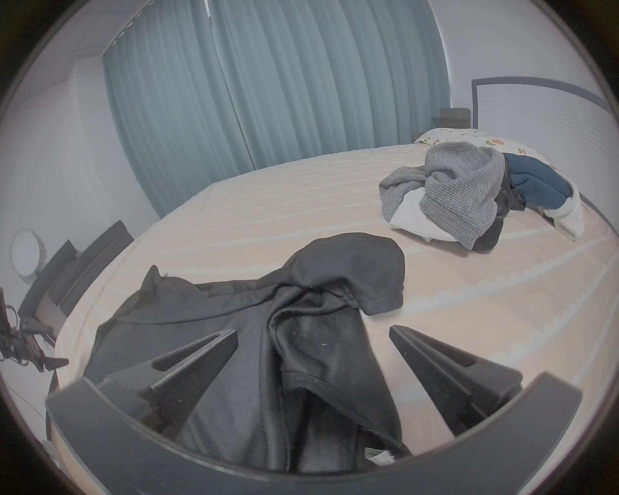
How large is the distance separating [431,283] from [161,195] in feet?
8.064

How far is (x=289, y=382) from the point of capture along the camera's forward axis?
10.5 centimetres

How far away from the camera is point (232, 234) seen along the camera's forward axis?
13.33 inches

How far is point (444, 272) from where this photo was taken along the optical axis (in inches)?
6.10

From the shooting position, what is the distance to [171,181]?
1.426 meters

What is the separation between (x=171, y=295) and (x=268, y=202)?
325 millimetres

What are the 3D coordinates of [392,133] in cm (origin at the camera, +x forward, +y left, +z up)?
(103.9, -63.9, 87.3)

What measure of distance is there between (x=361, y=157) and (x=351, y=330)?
763mm

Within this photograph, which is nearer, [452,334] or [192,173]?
[452,334]

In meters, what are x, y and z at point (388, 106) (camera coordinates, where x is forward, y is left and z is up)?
(0.916, -0.581, 1.035)

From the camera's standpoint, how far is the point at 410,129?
102.6 centimetres

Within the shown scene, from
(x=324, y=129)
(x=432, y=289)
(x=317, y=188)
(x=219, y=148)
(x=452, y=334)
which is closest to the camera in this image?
(x=452, y=334)

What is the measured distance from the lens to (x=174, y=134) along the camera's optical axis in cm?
111.3

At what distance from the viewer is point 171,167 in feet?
4.352

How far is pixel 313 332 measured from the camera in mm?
135

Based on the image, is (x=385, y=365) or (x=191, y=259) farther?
(x=191, y=259)

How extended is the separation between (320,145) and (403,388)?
4.586 ft

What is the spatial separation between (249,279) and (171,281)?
15.6 cm

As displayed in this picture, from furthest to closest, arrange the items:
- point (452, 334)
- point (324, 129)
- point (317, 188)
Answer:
point (324, 129) → point (317, 188) → point (452, 334)

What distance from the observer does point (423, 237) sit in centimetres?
20.0

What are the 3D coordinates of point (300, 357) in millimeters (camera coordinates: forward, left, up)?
(119, 6, -87)

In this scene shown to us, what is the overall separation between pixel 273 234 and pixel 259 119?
1.273m

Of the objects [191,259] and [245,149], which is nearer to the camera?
[191,259]
